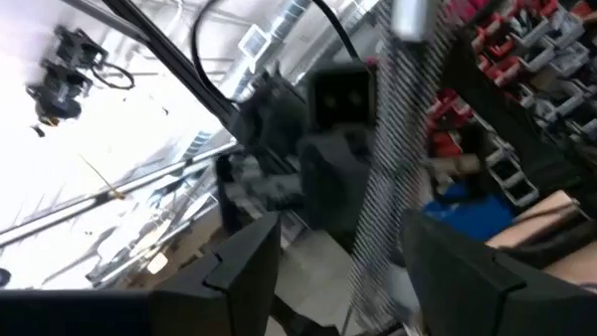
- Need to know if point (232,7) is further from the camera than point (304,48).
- no
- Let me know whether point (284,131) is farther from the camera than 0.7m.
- no
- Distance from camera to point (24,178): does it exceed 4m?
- no
